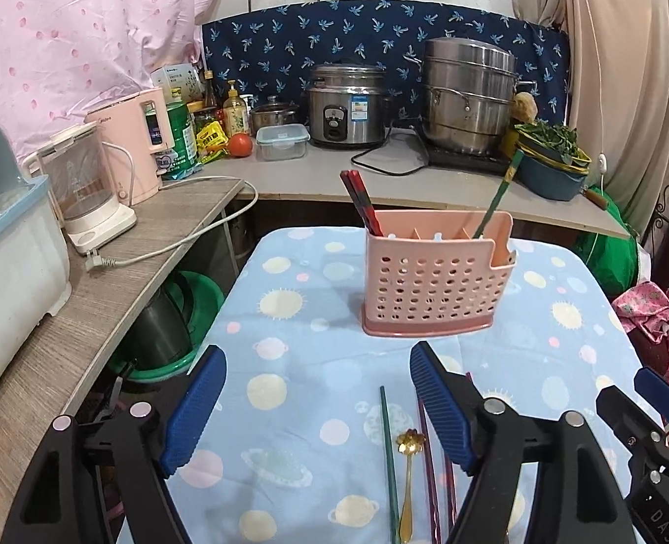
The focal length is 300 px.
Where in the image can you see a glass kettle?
(84,190)

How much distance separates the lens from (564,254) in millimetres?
513

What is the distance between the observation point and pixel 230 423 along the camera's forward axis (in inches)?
11.20

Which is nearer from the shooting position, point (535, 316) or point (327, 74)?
point (535, 316)

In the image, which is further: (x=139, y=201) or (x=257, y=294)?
(x=139, y=201)

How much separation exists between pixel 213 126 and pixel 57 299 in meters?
0.756

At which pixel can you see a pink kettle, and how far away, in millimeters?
(134, 141), 507 millimeters

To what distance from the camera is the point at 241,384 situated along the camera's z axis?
1.063ft

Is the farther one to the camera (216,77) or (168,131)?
(216,77)

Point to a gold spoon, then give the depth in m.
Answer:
(408,477), 0.239 m

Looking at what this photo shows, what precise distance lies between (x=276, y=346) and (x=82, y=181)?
554 millimetres

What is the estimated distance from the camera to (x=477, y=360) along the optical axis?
0.339m

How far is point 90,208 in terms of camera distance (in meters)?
0.431

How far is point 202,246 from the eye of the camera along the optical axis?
2.346 feet

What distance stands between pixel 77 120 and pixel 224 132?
0.539 m

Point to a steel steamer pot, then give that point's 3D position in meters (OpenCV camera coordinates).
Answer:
(468, 92), at (0.349, -0.451, 0.618)

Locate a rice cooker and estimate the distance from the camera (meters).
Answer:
(347, 105), 0.762 meters

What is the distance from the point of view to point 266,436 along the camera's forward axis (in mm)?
276

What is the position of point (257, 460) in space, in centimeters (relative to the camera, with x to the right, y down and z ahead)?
(-7.3, 18.9, 25.3)

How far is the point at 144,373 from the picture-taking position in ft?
1.597

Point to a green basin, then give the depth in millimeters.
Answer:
(205, 299), 709 millimeters

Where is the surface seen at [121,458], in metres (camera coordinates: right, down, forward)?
(-0.049, 0.045, 0.048)

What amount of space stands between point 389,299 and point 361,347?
7.1cm
